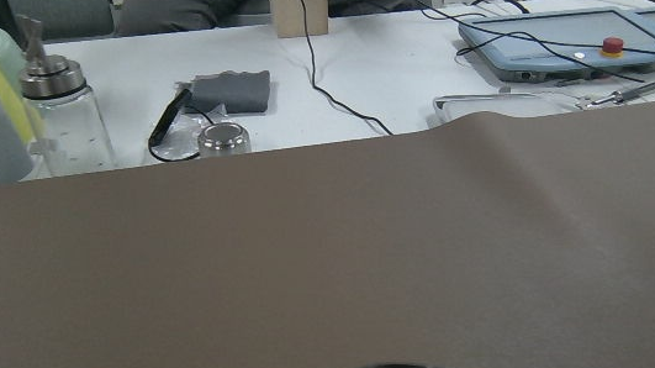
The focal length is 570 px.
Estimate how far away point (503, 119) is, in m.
0.512
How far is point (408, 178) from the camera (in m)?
0.447
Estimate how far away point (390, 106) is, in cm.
79.4
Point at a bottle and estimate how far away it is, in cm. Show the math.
Position in the image: (73, 143)
Opposite edges: (26, 103), (88, 86)
Size in pixels = √((88 − 26)² + (103 − 86)²) = 64 px
Real size ≈ 5.0 cm
Distance from the camera = focal length × real size ÷ size in pixels = 570 × 5.0 ÷ 64 = 44.5 cm
